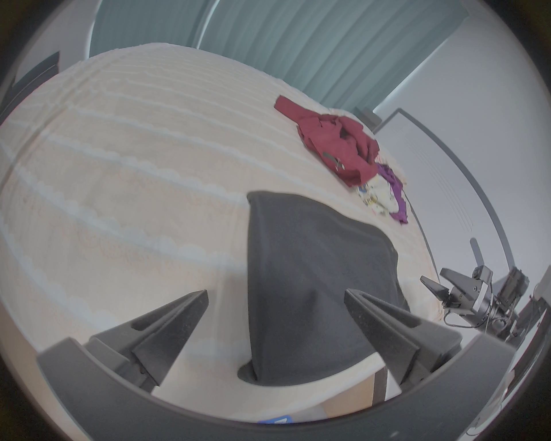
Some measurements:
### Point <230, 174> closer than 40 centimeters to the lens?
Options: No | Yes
Yes

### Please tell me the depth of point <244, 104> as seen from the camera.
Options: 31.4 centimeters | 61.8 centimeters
31.4 centimeters

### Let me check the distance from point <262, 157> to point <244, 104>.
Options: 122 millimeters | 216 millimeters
216 millimeters

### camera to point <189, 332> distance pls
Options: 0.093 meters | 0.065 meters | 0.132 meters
0.065 meters

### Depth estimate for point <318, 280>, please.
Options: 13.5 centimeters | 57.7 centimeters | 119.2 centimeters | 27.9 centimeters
13.5 centimeters

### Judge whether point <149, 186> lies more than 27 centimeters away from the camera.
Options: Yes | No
No

